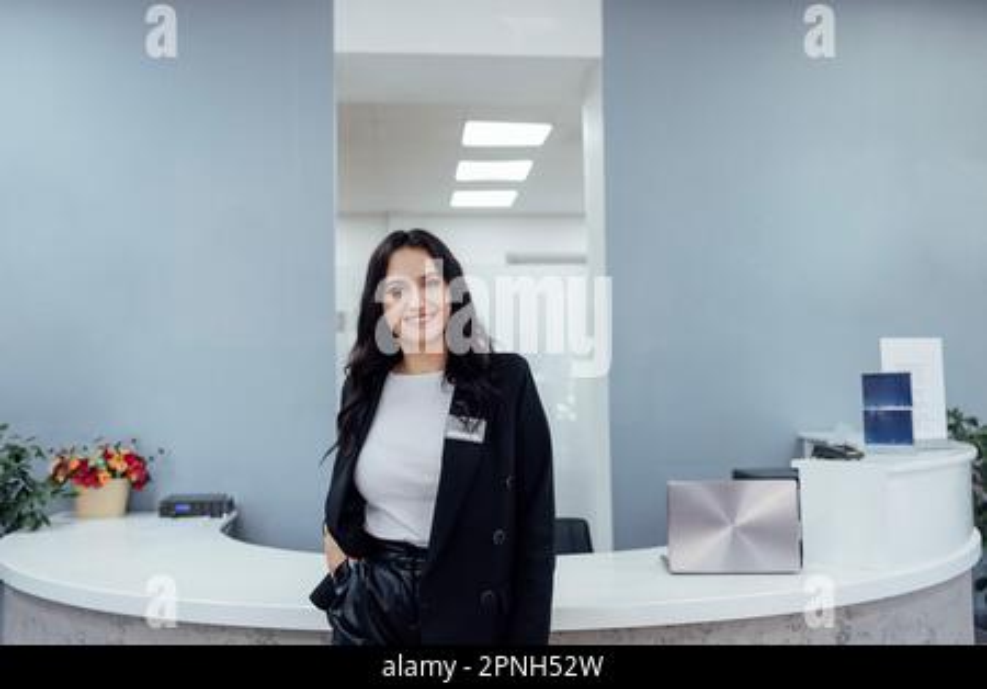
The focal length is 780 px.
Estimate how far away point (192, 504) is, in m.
2.922
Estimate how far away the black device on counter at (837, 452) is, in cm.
209.6
